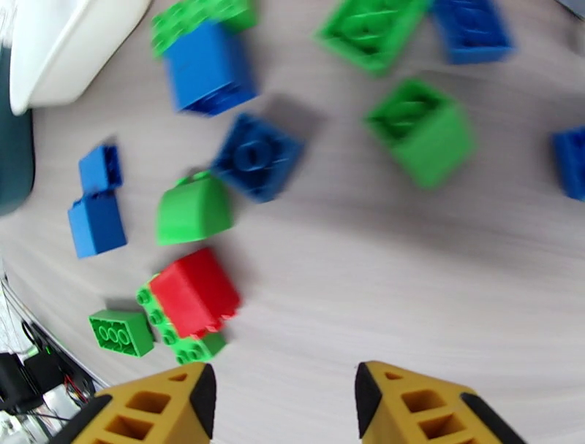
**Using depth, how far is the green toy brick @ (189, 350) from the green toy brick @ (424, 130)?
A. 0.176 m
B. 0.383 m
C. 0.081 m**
A.

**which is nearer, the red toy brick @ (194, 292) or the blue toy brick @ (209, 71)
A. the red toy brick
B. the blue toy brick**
B.

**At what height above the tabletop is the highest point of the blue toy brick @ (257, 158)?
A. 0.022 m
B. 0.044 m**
A.

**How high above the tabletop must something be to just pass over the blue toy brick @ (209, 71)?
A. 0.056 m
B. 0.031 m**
B.

